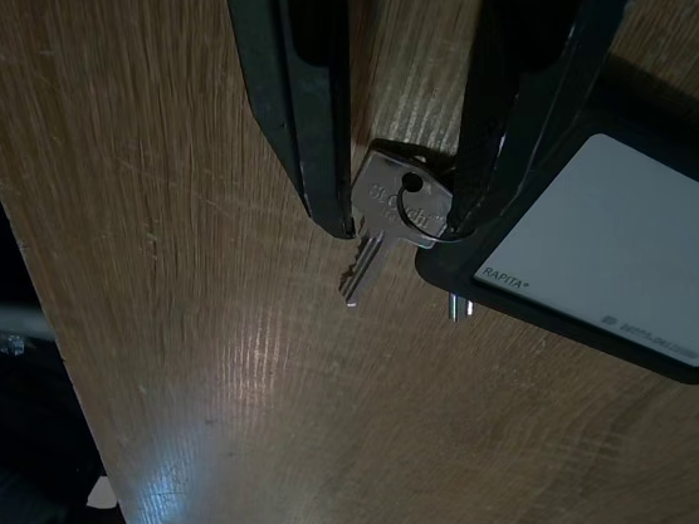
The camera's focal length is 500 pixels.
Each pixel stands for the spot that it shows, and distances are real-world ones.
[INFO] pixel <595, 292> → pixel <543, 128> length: 77 mm.
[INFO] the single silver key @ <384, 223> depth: 133 mm.
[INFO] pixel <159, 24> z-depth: 113 mm.
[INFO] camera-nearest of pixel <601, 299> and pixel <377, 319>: Pixel <601, 299>.
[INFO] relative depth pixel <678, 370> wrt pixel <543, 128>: 77 mm.
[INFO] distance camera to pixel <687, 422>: 177 mm.
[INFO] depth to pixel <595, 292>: 136 mm.
